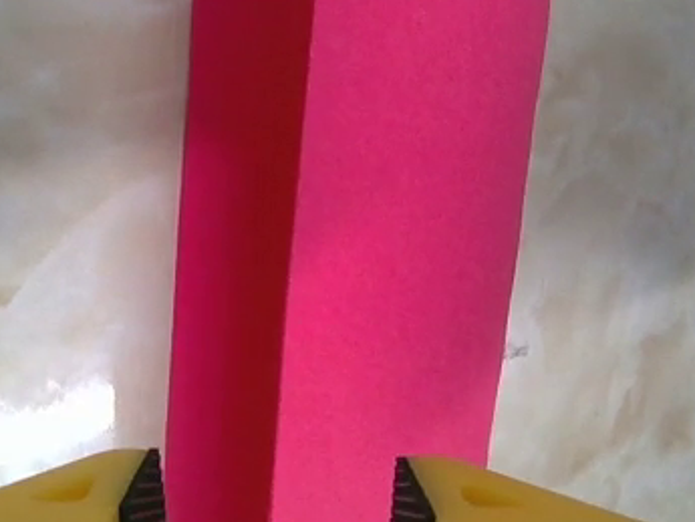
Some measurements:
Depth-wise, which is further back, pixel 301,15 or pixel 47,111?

pixel 301,15

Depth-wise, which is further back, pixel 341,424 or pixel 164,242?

pixel 341,424

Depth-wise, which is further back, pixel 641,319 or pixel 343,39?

pixel 641,319

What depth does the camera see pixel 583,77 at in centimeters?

21.1 centimeters

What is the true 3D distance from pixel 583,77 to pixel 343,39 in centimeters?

8.9 centimeters

